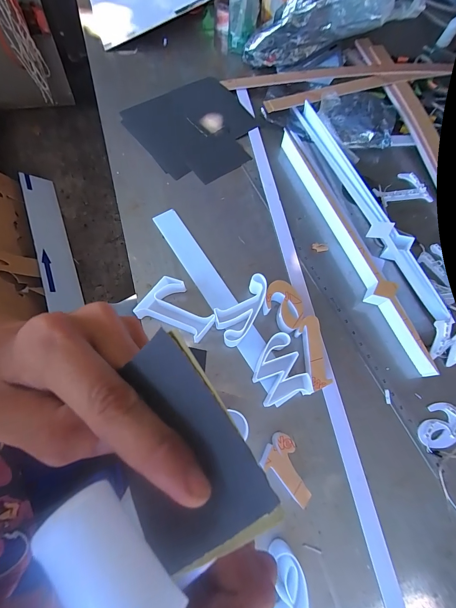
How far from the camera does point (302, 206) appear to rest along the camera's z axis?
65.5cm

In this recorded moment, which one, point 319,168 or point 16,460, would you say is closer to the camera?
point 16,460

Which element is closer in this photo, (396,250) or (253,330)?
(253,330)

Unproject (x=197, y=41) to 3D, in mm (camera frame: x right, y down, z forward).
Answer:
(-94, -800, 870)

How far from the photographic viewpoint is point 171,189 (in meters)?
0.655

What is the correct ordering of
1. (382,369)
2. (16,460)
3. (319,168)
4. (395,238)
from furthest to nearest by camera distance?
(319,168) → (395,238) → (382,369) → (16,460)

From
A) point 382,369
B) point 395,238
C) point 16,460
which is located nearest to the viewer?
point 16,460

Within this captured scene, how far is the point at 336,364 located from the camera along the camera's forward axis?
553 mm

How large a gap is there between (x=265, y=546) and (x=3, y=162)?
6.505 feet

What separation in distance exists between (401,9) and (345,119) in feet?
0.802

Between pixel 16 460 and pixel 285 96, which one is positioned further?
pixel 285 96

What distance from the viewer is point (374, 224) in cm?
60.2

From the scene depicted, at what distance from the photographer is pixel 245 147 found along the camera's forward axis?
716 mm

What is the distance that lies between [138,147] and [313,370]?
64.6cm

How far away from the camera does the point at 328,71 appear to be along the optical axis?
2.536ft

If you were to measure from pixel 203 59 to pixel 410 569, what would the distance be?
1.284 meters

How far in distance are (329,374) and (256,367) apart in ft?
0.405

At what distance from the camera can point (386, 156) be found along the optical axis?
723 millimetres

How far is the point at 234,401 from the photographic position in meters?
0.507

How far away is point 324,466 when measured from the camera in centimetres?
47.3

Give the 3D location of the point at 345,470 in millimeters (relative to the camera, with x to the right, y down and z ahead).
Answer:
(192, 273, 467)

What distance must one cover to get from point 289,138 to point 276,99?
0.432ft

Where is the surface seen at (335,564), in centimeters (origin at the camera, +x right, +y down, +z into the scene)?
(16.2, 39.5, 43.2)
